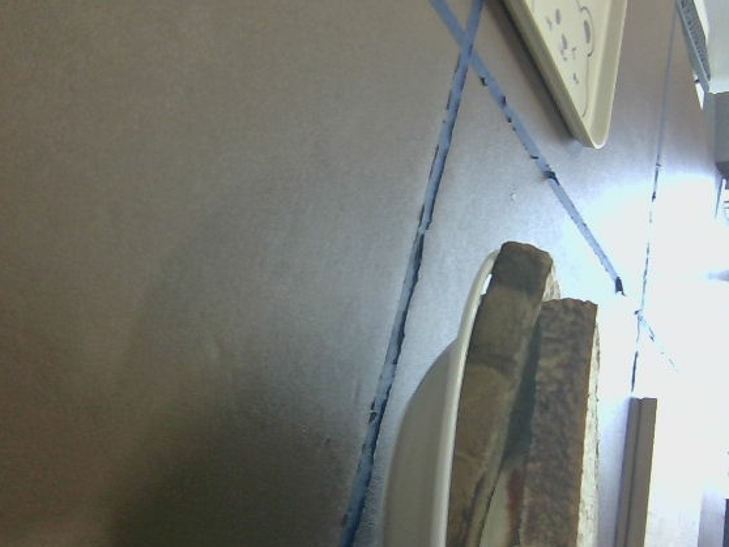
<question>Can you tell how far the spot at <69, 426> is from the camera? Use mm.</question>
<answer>147 mm.</answer>
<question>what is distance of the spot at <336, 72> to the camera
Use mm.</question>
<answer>227 mm.</answer>
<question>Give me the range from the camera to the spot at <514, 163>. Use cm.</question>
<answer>35.3 cm.</answer>
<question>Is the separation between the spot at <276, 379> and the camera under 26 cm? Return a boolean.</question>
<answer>True</answer>
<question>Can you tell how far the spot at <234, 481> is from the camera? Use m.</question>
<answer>0.187 m.</answer>
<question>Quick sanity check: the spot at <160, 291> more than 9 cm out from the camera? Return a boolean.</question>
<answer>True</answer>
